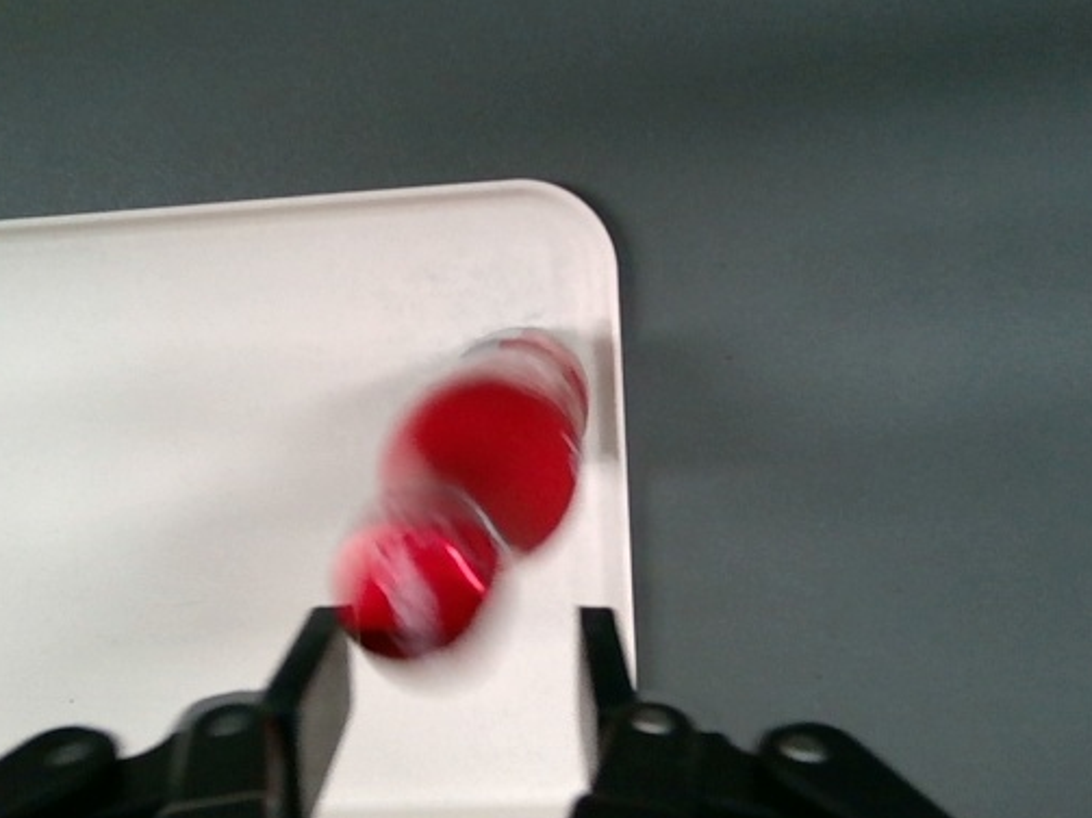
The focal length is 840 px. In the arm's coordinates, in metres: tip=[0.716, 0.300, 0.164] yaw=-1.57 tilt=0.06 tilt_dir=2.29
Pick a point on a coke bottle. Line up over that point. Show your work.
Coke bottle: at (461, 495)
Going straight down, the gripper lands at: (451, 646)
Gap right in the image ≈ 0.000 m
Gap up in the image ≈ 0.020 m
Image right, in the arm's axes = (cos(yaw), sin(yaw)) = (cos(-1.57), sin(-1.57)) = (0.001, -1.000)
Image up, in the arm's axes = (-sin(yaw), cos(yaw)) = (1.000, 0.001)
Move = gap right × image right + gap up × image up = 0.000 × (0.001, -1.000) + 0.020 × (1.000, 0.001) = (0.020, 0.000) m
New position = tip + move = (0.716, 0.300) + (0.020, 0.000) = (0.736, 0.300) m
Distance to move = √(0.020² + 0.000²) = 0.02000 m
Lined up before the move (within 0.02 m)? 0.02000 ≥ 0.02, so no
